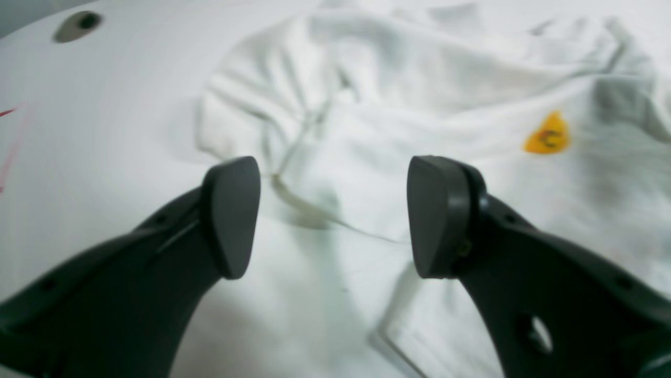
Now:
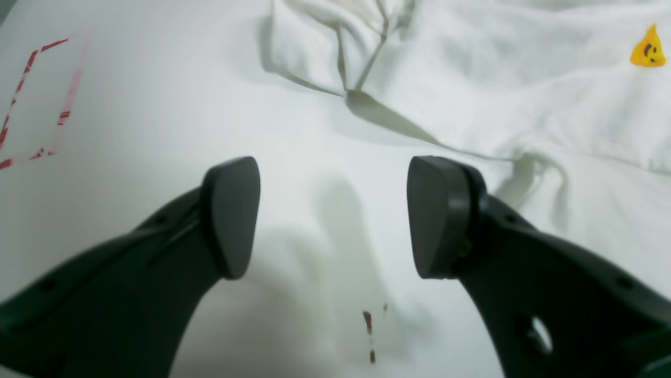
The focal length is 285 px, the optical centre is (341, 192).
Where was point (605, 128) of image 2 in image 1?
hidden
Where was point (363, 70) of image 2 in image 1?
[284, 158]
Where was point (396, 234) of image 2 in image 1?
[308, 324]
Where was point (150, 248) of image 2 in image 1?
on the gripper
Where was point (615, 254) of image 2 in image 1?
hidden
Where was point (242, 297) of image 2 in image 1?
out of view
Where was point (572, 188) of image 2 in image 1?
hidden
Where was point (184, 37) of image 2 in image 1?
[123, 110]
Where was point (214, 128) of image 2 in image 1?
[139, 207]
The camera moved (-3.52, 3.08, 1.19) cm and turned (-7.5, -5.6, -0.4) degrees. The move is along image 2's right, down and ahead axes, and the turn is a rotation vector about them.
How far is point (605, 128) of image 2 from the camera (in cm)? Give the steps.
Same point in image 1: hidden, so can't triangulate
Depth by eye ≈ 17.1 cm
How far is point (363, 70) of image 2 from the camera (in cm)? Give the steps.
Same point in image 1: (284, 158)
Lens distortion: small
Corrected for the turn = (284, 158) rotated by (7.5, 5.6, 0.4) degrees = (312, 120)
Disparity in x = 312 - 363 = -51 px
Pixels from centre = 312 - 341 = -29 px
Depth = (focal length * move right - pixels from centre * move ahead) / disparity = (285 * (-3.52) - (-29) * 1.19) / (-51) = (-1003.2 - (-34.51)) / (-51) = -968.69 / (-51) = 19.0 cm
